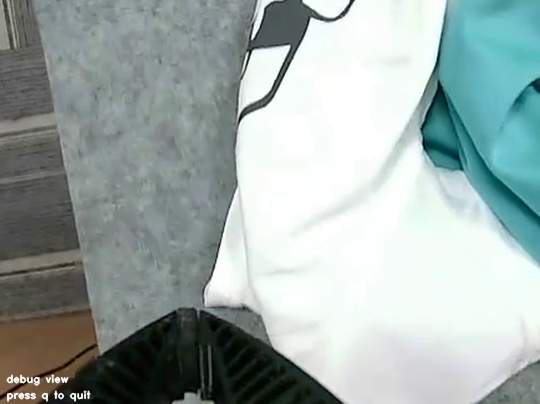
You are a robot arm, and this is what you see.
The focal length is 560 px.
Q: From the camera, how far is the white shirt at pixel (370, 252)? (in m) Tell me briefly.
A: I'd estimate 0.227 m.
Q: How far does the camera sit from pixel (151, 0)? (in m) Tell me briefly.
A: Somewhere near 0.256 m.
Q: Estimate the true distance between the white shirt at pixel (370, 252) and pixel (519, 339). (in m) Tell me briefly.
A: ~0.064 m
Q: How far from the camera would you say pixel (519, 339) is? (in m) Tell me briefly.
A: About 0.222 m from the camera.
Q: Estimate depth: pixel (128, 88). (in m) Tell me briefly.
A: Roughly 0.257 m.
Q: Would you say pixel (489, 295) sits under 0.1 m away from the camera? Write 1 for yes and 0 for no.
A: 0
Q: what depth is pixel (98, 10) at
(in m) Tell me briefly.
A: The camera is 0.256 m from pixel (98, 10).
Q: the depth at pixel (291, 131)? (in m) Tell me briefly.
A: The camera is 0.226 m from pixel (291, 131).
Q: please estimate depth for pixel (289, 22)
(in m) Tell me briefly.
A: It's 0.231 m away.
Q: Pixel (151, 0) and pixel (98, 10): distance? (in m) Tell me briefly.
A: I get 0.024 m.
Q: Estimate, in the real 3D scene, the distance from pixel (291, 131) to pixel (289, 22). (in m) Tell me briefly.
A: About 0.043 m, straight-line.
